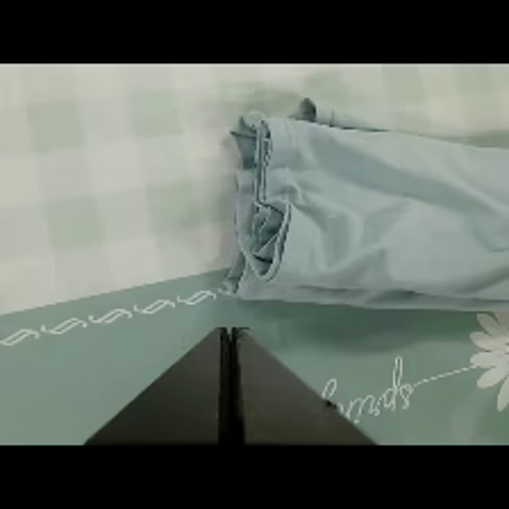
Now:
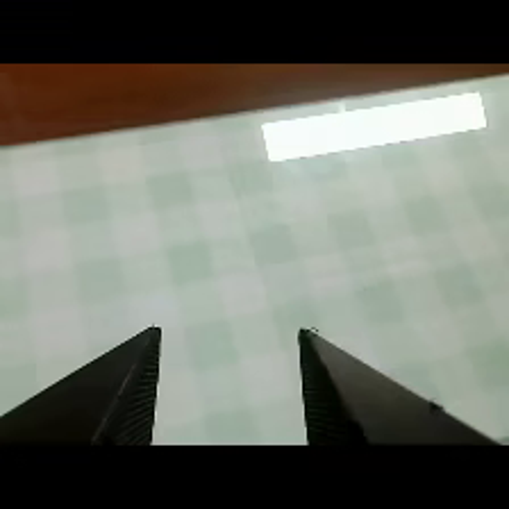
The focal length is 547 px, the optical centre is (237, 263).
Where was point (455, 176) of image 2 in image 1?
out of view
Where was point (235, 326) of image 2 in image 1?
[176, 96]
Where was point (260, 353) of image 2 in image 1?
[200, 126]
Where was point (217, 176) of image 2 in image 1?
out of view
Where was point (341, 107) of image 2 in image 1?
out of view
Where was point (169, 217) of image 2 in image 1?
out of view
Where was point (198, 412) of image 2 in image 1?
[135, 176]
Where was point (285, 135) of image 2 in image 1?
out of view
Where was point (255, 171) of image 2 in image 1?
out of view
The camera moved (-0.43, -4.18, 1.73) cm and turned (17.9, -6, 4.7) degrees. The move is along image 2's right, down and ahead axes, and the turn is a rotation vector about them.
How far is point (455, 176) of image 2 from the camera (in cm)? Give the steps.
Match in image 1: out of view, so can't triangulate
Depth ≈ 54.6 cm
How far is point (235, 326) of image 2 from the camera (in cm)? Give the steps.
Match in image 1: (176, 96)
Lens distortion: small
With the camera's turn undone = (176, 96) rotated by (-17.9, 6, -4.7) degrees = (229, 275)
Disparity in y = 275 − 326 = -51 px
Pixels from centre = 275 − 263 = 12 px
Depth = (focal length × move down − pixels from centre × move ahead) ÷ disparity = (547 × (-4.18) − 12 × 1.73) ÷ (-51) = (-2286.46 − 20.76) ÷ (-51) = -2307.22 ÷ (-51) = 45.2 cm
